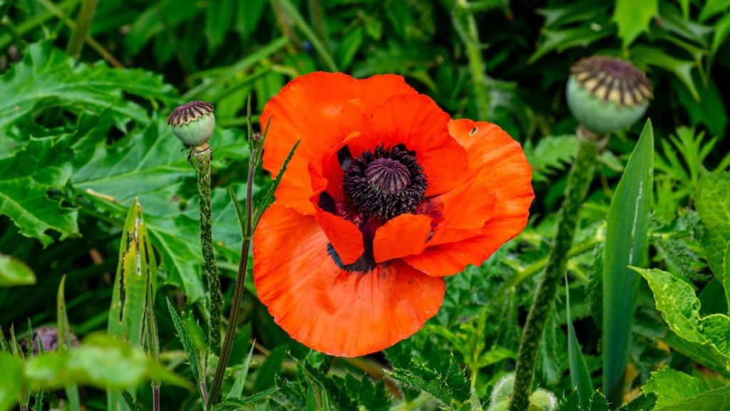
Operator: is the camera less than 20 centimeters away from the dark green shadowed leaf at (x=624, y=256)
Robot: no
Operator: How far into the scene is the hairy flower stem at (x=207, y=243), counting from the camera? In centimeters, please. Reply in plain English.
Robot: The hairy flower stem at (x=207, y=243) appears at a camera distance of 42.5 centimeters.
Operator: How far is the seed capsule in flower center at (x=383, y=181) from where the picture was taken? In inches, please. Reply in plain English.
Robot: The seed capsule in flower center at (x=383, y=181) has a depth from the camera of 19.2 inches.
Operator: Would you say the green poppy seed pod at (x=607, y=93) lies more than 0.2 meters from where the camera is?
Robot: yes
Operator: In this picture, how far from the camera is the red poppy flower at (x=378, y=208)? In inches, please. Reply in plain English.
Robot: Along the camera's viewing axis, the red poppy flower at (x=378, y=208) is 19.5 inches out.
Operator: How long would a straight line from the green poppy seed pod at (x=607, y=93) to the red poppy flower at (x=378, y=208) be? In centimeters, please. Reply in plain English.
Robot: Going straight from the green poppy seed pod at (x=607, y=93) to the red poppy flower at (x=378, y=208) covers 16.7 centimeters.
